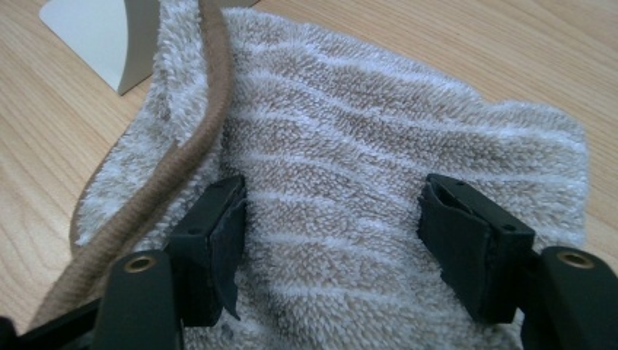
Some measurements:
Query: How far into the scene is the towel at (343,146), counting from the camera, in millimetres?
Result: The picture puts the towel at (343,146) at a depth of 109 millimeters.
Query: Find the distance between pixel (72,150) and the camera. (Unit: millimetres)
Result: The z-distance from the camera to pixel (72,150) is 134 millimeters.
Query: Note to self: check how much farther pixel (101,168) is from the camera than pixel (124,267). (Unit: millimetres)
Result: Depth-wise, pixel (101,168) exceeds pixel (124,267) by 41 millimeters.
Query: Distance of the towel at (343,146) relative to pixel (435,206), in millimetres?
Result: From pixel (435,206) to the towel at (343,146) it is 36 millimeters.
Query: Range to pixel (499,244), in millimetres?
Result: The range from the camera to pixel (499,244) is 67 millimeters.
Query: From where this photo was taken, how far away is pixel (531,306), in millimetres?
Result: The z-distance from the camera to pixel (531,306) is 65 millimeters.
Query: How much further away from here is pixel (435,206) than pixel (131,292), in millimetres?
Result: Behind pixel (131,292), at a greater camera distance, sits pixel (435,206), by 32 millimeters.
Query: From pixel (72,150), how far is pixel (499,244), in millimetres?
Result: The Euclidean distance from pixel (72,150) to pixel (499,244) measures 158 millimeters.
